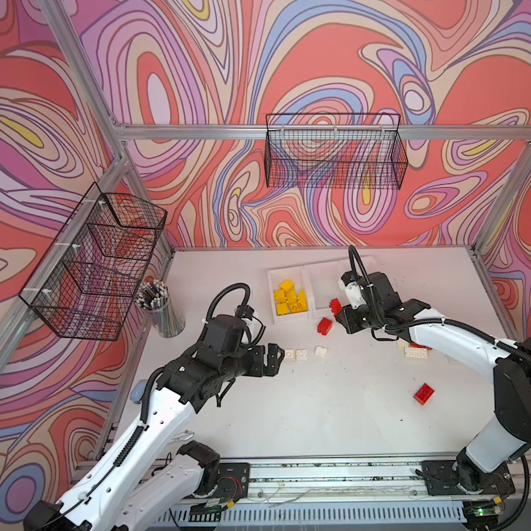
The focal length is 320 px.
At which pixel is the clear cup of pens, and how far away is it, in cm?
(153, 297), 88.6 cm
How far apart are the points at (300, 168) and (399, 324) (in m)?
0.640
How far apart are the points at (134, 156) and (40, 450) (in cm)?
80.2
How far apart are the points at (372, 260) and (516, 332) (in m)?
0.520
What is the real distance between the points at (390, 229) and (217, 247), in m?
0.678
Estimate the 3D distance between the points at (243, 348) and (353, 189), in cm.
69.7
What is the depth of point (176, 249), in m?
1.267
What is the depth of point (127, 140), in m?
0.933
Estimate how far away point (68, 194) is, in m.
0.771
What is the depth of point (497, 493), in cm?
72.5
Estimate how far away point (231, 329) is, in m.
0.575
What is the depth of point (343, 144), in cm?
99.0
